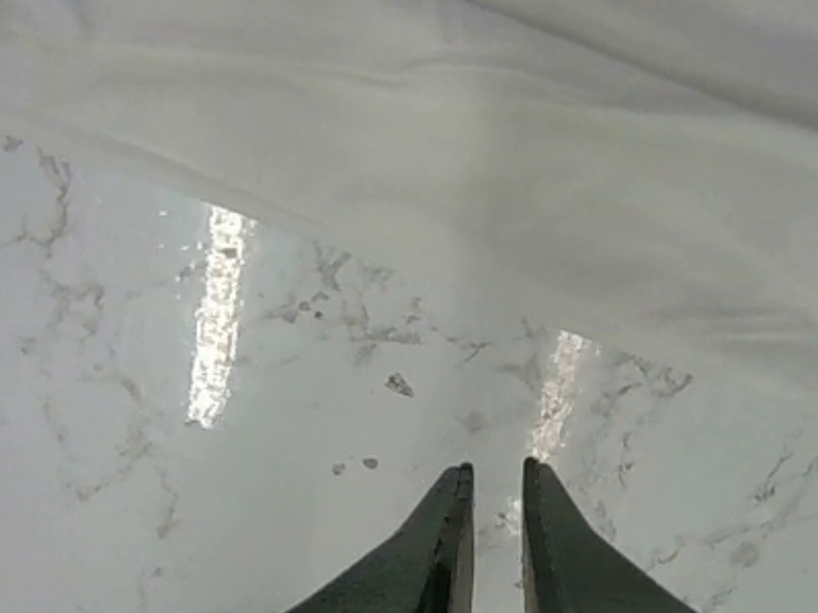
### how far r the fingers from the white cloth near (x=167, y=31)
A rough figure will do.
18 cm.

